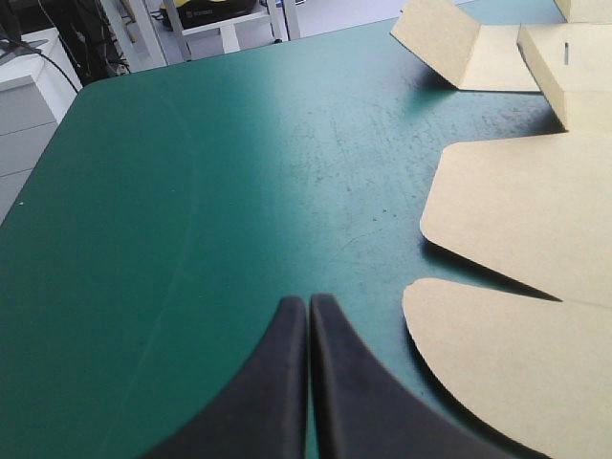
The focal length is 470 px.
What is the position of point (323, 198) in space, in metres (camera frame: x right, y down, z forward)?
(0.019, -0.007, 0.428)

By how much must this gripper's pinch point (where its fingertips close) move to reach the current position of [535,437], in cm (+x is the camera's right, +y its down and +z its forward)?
(11.8, 8.8, 12.6)

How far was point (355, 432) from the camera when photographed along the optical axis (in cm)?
6.3

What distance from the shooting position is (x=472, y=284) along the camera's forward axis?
0.330m

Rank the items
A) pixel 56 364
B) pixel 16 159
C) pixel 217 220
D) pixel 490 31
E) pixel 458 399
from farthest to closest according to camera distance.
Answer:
pixel 16 159 → pixel 490 31 → pixel 217 220 → pixel 56 364 → pixel 458 399

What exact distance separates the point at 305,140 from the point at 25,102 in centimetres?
132.3

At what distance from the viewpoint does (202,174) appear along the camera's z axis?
49.1 cm

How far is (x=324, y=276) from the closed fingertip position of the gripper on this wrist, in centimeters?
23.8

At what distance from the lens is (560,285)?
0.315 meters

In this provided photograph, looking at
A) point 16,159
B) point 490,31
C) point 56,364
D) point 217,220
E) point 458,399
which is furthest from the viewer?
point 16,159

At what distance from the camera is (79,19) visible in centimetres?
210.8

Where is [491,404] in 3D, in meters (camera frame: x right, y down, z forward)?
(0.104, 0.109, 0.263)

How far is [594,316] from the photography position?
29.3 centimetres

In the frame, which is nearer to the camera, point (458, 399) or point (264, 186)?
point (458, 399)

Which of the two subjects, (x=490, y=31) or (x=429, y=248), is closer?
(x=429, y=248)

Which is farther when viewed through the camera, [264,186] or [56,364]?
[264,186]

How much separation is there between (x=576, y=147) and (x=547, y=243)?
4.98 inches

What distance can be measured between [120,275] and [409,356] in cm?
24.2

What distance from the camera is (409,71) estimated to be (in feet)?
1.932

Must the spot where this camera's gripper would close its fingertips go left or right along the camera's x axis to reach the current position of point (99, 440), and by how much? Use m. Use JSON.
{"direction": "left", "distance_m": 0.124}

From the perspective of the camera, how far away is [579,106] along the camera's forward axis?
1.539ft

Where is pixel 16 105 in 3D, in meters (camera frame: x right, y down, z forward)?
(-0.884, -0.311, 1.480)

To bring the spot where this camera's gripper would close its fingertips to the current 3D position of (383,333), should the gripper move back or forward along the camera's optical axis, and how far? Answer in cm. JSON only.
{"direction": "forward", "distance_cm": 19.1}

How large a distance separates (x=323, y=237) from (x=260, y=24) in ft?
10.214

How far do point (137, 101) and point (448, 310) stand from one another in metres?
0.520

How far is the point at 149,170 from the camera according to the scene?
51.6cm

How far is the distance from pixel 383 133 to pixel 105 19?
7.340 ft
